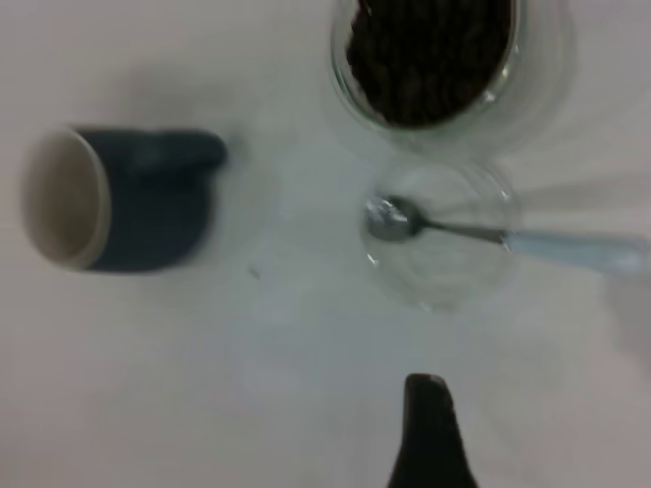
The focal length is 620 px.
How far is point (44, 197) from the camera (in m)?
0.38
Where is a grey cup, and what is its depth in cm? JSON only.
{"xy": [111, 198], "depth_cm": 34.1}
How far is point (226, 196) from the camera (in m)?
0.41
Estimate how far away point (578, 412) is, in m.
0.31
